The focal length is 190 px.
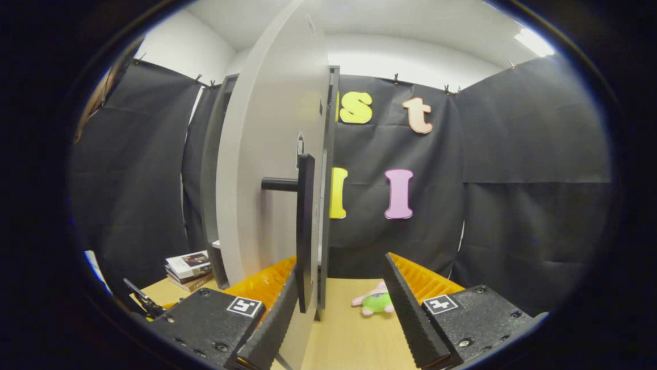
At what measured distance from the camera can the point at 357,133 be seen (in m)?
0.790

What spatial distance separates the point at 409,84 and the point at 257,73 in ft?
3.203

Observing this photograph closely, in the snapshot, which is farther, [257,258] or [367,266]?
[367,266]

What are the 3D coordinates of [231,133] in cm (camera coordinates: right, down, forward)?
(-6.5, -3.9, 10.5)

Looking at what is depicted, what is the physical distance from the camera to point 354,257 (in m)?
0.752

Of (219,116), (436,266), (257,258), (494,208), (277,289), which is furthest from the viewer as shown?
(436,266)

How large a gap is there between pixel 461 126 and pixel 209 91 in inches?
56.48

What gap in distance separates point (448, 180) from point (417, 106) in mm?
443

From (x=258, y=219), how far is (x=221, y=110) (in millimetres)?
403

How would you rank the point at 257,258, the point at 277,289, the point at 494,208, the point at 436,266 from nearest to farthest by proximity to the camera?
the point at 277,289 → the point at 257,258 → the point at 494,208 → the point at 436,266

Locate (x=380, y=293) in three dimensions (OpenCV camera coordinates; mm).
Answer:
(148, 365, 434)

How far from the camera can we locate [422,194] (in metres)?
0.727

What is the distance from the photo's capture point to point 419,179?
734 mm

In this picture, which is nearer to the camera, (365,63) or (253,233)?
(253,233)

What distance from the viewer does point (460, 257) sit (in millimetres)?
635

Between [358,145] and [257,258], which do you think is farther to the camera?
[358,145]

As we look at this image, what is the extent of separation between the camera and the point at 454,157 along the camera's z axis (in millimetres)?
714

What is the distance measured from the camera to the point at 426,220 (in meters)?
0.715

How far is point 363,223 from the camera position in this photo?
757 mm

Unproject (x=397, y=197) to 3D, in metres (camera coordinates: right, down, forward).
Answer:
(0.297, 0.061, 0.741)

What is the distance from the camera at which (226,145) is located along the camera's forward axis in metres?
0.105

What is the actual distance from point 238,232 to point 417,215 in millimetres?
772

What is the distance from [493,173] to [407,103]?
0.556 metres
